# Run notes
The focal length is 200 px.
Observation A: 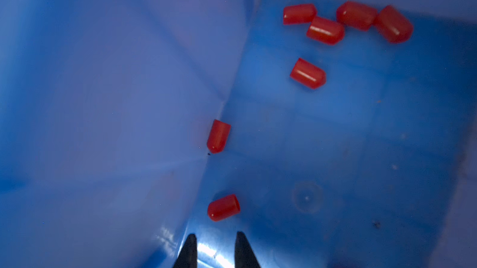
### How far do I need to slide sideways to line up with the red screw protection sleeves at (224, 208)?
About 3 mm to the right.

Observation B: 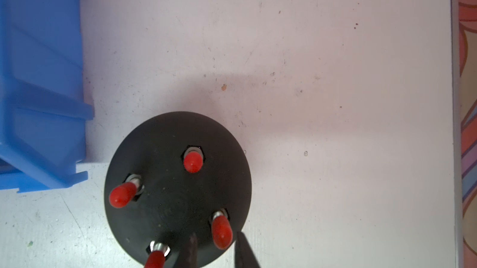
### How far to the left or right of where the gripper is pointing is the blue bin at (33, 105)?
I'd say 131 mm to the left.

